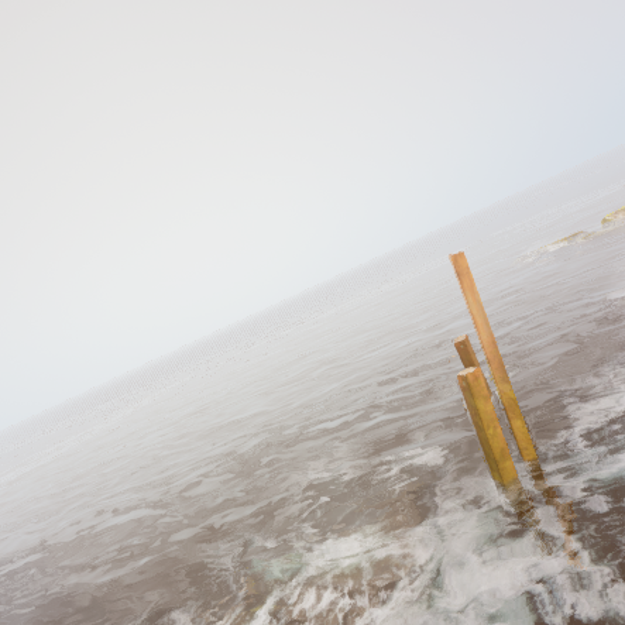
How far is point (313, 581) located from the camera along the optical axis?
1011 cm

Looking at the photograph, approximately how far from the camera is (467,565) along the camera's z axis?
9.33m

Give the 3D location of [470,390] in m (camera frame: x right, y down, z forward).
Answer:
(3.39, 1.73, 9.79)

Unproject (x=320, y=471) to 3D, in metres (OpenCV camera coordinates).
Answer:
(0.30, 6.32, 17.24)

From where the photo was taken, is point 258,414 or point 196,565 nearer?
point 196,565

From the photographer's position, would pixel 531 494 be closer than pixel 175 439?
Yes

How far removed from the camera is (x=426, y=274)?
80850 millimetres

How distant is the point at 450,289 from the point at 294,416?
29279 millimetres

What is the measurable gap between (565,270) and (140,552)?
3303cm

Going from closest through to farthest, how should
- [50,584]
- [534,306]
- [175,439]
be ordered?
[50,584] < [534,306] < [175,439]

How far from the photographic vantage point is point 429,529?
10.9m

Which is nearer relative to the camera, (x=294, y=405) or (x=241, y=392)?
(x=294, y=405)

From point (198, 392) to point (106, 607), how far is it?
46431mm

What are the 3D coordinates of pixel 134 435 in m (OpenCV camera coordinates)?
(-19.45, 13.59, 47.50)

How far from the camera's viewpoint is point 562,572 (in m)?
8.22

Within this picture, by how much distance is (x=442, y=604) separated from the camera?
8.38 meters

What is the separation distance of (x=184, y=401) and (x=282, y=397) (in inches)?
1108

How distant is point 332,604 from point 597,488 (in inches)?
252

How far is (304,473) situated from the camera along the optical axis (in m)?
17.8

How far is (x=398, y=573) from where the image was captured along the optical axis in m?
8.96

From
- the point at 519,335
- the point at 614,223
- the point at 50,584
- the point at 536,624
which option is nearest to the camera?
the point at 536,624

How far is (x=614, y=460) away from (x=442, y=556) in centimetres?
479

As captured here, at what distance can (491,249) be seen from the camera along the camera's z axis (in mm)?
73753
